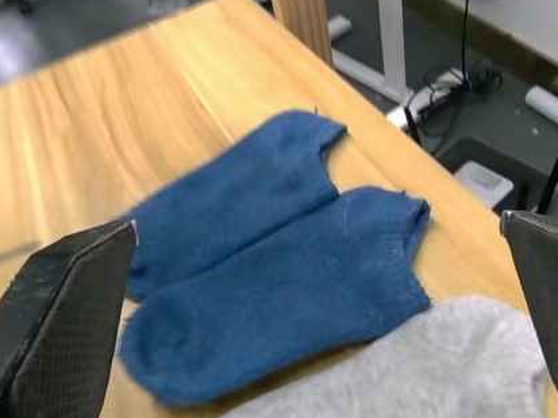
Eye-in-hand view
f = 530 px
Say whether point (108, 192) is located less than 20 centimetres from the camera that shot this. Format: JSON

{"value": false}

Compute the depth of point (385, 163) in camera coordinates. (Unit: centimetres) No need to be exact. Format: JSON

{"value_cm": 33}

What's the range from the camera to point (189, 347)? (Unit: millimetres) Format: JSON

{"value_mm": 269}

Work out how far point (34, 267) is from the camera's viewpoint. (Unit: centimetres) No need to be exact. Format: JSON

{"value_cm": 8}

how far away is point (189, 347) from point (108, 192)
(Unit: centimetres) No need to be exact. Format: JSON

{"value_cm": 14}

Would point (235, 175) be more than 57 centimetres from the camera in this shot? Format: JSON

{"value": false}

